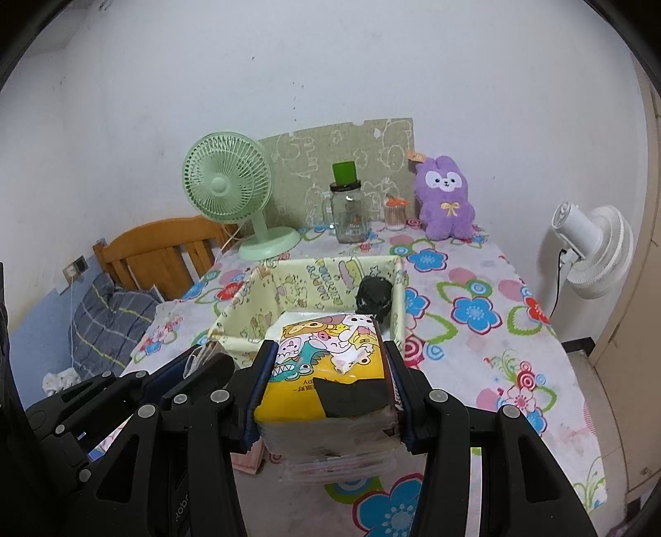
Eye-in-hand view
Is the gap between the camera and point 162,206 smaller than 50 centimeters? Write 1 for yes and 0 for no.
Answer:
0
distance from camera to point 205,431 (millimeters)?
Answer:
58 millimeters
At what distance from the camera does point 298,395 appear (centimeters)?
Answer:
7.9 centimeters
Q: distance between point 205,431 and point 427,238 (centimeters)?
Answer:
58.1 centimeters
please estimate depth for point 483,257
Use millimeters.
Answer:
449 millimeters
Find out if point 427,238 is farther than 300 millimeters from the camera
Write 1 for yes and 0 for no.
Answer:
1
